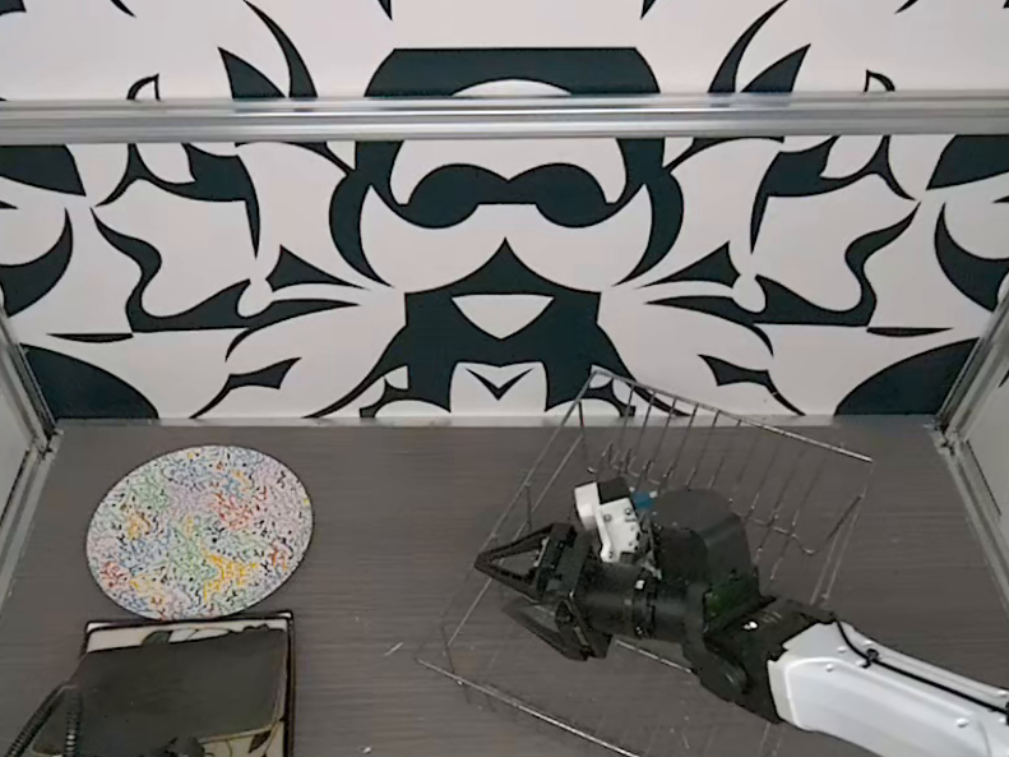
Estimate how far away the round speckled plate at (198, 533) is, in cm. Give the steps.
Endpoints: (84, 533), (313, 533)
Real size ~ 26.3 cm
Size in the image = 313 - 84 = 229 px
Focal length ~ 970 px
Distance from the camera = focal length * real size / size in the image = 970 * 26.3 / 229 = 111.4 cm
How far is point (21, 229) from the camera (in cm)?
106.3
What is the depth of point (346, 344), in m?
1.189
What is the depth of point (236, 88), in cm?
95.1
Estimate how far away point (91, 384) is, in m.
1.232
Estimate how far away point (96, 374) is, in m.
1.217
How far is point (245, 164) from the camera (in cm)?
101.7
